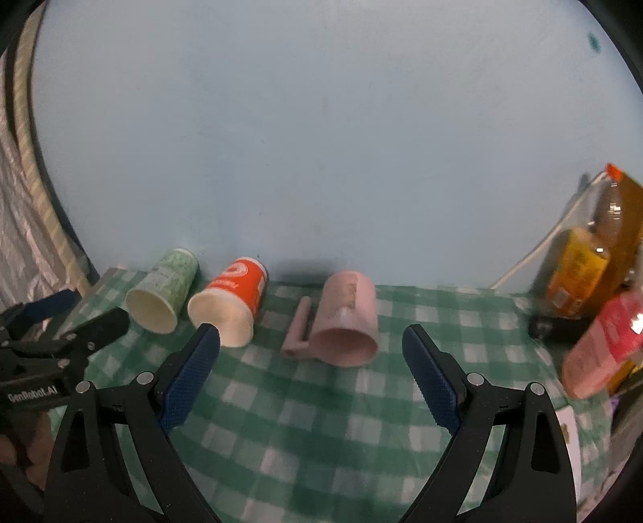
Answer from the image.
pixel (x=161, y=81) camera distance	21.6 cm
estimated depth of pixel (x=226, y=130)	25.7 cm
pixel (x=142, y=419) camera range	4.7 cm
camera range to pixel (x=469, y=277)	32.7 cm
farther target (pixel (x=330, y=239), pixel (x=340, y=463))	pixel (x=330, y=239)
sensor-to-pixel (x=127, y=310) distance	34.1 cm
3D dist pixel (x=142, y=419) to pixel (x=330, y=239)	30.2 cm
